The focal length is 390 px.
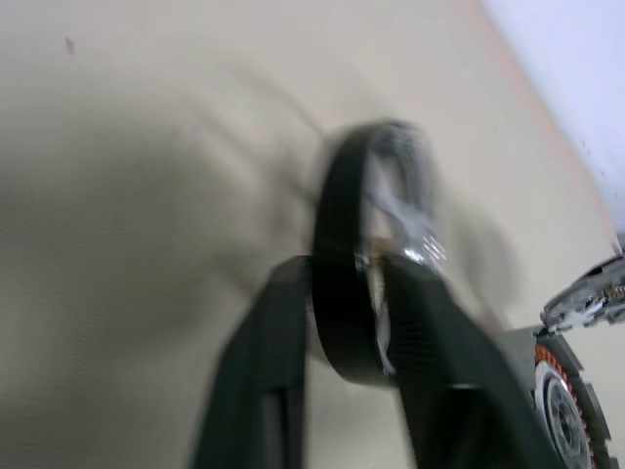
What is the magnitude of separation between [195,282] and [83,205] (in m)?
0.031

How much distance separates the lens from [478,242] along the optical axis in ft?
0.784

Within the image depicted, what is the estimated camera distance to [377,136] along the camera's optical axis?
0.118 meters

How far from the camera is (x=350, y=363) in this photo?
98mm

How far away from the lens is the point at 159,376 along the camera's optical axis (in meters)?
0.084

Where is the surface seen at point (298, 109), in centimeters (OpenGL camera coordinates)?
(-0.6, 5.0, -15.3)

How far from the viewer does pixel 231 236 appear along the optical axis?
0.112 metres

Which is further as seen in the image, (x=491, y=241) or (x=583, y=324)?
(x=491, y=241)

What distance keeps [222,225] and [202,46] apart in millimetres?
62

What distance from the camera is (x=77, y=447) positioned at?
0.235ft

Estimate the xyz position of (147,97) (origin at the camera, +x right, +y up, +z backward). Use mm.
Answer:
(-46, 39, -107)

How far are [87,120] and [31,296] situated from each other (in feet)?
0.146

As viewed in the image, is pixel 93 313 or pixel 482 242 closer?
pixel 93 313

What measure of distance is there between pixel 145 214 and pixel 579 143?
0.743 m

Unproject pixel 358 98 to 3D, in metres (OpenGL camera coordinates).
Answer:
(0.022, 0.067, -0.186)

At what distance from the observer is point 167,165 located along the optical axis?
10.5 centimetres

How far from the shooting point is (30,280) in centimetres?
7.7

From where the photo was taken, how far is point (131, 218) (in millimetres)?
94

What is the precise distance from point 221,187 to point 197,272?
0.028 metres

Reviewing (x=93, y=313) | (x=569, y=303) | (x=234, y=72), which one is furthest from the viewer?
(x=569, y=303)

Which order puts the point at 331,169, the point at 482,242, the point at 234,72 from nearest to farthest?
1. the point at 331,169
2. the point at 234,72
3. the point at 482,242

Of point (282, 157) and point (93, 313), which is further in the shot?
point (282, 157)
